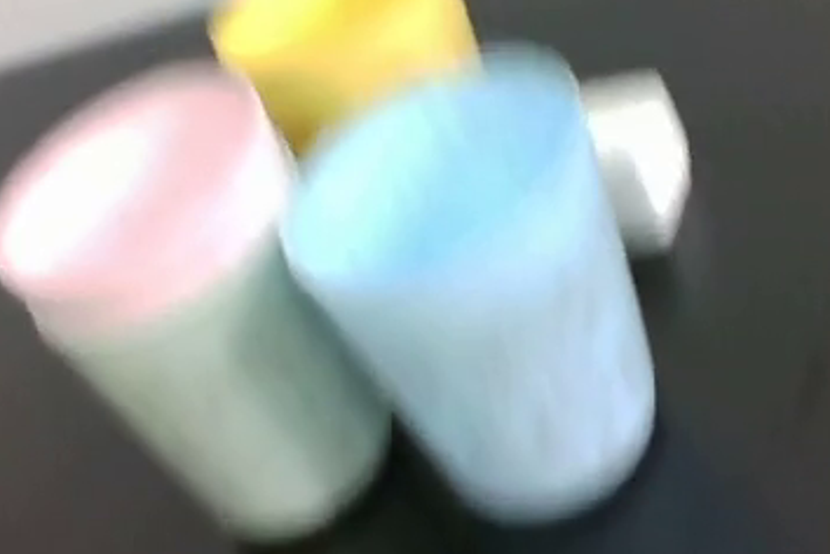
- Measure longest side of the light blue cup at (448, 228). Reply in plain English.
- Somewhere around 0.109 meters.
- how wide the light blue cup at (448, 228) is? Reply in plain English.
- About 0.064 meters across.
